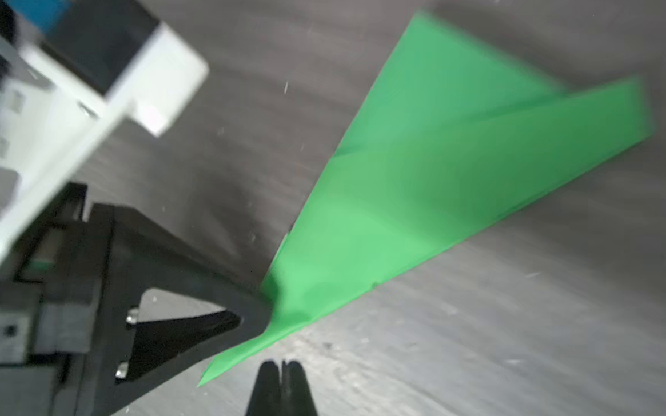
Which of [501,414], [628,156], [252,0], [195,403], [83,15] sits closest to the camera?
[83,15]

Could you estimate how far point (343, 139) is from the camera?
6.71 inches

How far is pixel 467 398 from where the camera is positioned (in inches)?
6.41

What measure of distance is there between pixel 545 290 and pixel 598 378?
0.029m

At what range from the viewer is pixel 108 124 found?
11.6 centimetres

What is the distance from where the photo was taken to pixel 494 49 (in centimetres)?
14.7

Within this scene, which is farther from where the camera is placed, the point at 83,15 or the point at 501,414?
the point at 501,414

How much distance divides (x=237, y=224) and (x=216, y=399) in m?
0.087

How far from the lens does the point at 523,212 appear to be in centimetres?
15.0

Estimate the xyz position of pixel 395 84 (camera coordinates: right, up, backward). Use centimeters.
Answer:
(2.5, 4.9, -16.1)

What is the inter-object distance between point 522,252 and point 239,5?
0.541 ft

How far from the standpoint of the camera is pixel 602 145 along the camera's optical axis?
0.139 metres

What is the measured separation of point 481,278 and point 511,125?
55mm

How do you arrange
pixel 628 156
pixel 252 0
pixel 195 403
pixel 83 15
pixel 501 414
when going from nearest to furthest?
pixel 83 15, pixel 628 156, pixel 501 414, pixel 252 0, pixel 195 403

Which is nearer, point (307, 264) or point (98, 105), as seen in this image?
point (98, 105)

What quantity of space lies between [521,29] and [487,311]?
0.099 metres

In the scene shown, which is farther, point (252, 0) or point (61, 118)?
point (252, 0)

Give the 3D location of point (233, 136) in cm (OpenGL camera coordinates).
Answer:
(-5.2, 3.5, -19.1)

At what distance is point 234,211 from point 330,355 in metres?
0.078

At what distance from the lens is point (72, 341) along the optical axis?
10.7 cm

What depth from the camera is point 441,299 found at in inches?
6.41

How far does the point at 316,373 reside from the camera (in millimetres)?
185

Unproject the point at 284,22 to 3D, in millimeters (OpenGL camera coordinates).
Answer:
(-24, 84, -176)
